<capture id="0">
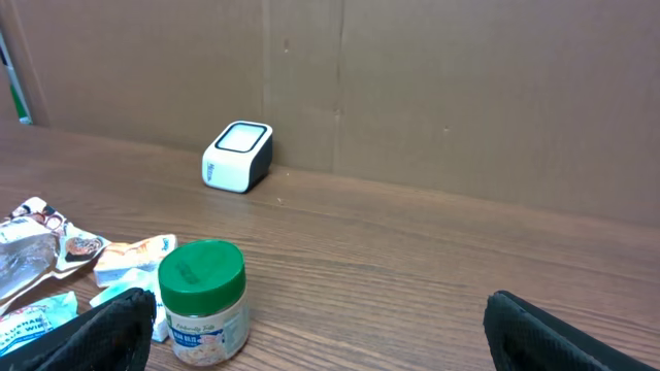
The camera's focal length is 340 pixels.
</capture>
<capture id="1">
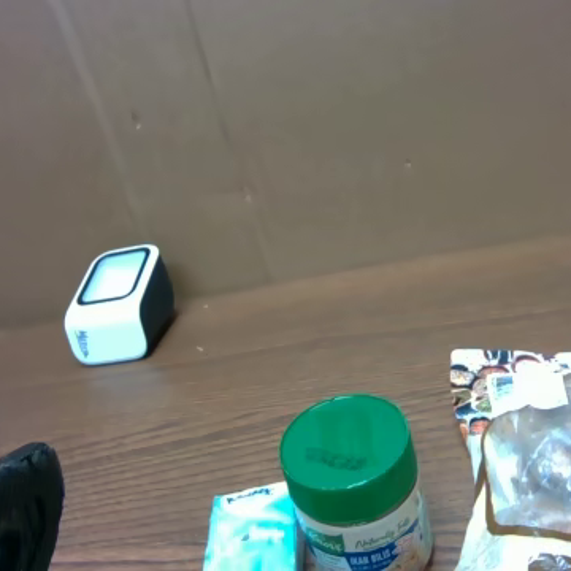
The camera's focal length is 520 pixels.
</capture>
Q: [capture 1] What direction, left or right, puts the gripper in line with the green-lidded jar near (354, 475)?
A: right
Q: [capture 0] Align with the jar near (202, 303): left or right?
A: left
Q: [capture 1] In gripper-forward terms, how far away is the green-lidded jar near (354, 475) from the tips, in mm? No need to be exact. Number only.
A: 99
